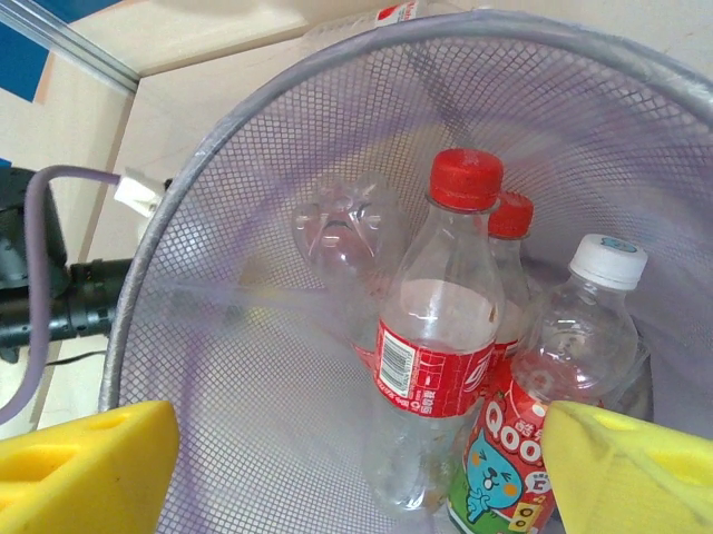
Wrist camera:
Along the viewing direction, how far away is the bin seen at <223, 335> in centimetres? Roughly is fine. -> 25 cm.
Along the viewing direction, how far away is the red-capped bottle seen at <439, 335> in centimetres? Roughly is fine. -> 20 cm.
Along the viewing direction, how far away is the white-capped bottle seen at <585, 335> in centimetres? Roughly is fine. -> 21 cm.
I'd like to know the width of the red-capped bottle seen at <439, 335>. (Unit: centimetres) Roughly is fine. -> 5 cm.
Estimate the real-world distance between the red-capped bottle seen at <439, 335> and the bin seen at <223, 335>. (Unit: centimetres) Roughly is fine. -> 13 cm.
